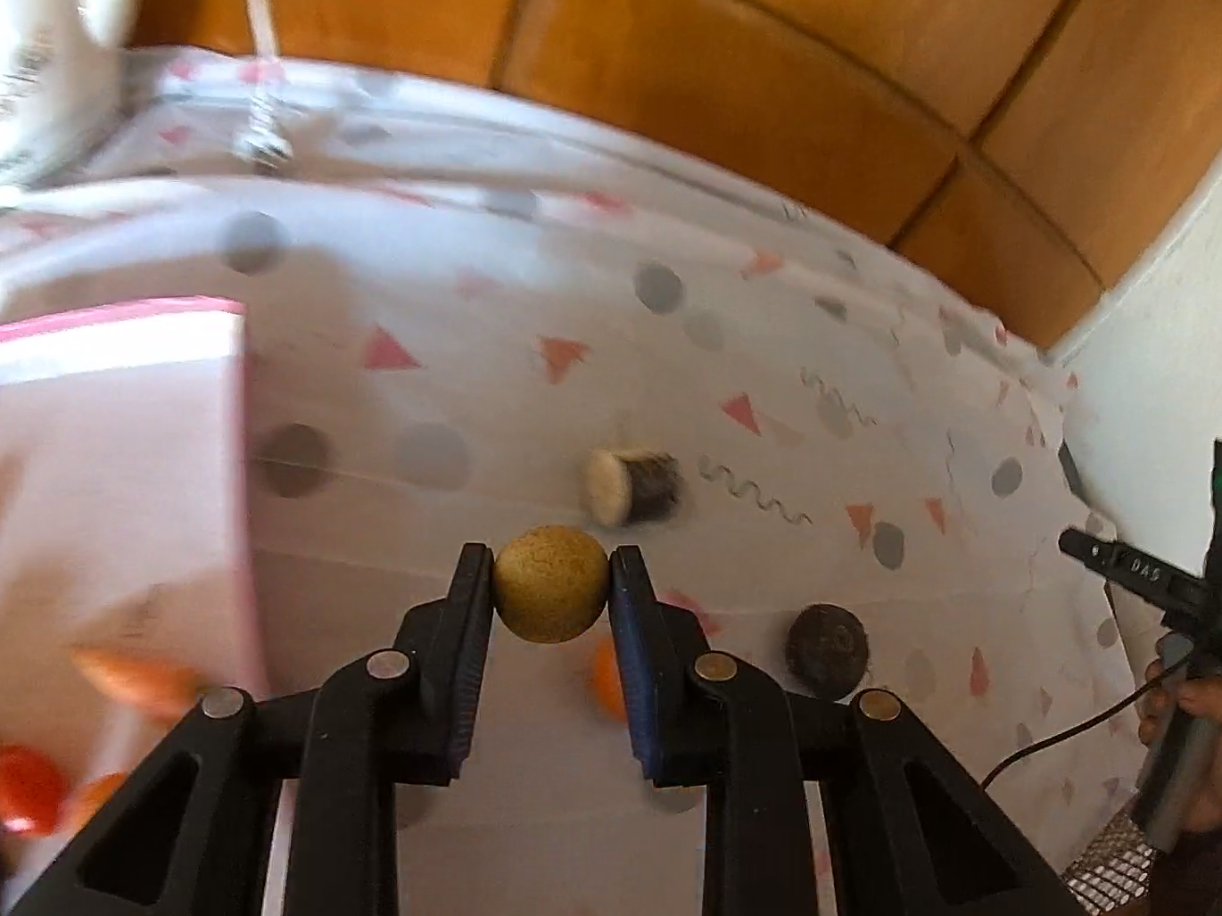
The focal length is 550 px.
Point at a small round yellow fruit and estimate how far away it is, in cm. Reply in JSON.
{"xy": [549, 577], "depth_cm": 10.5}
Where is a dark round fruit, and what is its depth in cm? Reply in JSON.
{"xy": [827, 646], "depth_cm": 19.7}
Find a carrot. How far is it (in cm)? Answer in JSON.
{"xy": [158, 686], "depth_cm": 11.5}
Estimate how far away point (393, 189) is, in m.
0.257
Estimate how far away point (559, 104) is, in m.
0.361
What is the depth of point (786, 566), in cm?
23.9
